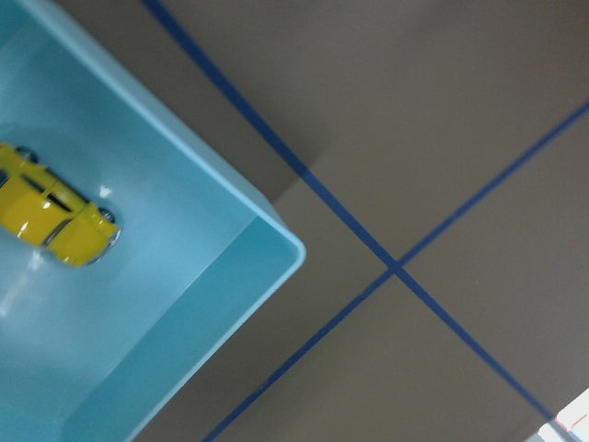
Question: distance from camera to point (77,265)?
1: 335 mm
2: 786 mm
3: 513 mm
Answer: 1

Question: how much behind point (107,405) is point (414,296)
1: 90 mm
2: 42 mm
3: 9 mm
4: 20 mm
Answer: 1

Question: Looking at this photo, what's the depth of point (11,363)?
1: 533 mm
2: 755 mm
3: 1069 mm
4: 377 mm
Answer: 4

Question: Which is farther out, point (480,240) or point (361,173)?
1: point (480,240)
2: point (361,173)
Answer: 1

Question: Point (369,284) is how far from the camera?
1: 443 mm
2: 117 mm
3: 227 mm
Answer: 1

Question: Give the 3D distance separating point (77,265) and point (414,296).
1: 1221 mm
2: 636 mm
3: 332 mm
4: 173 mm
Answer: 3

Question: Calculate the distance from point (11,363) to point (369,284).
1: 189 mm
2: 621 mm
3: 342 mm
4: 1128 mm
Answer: 3

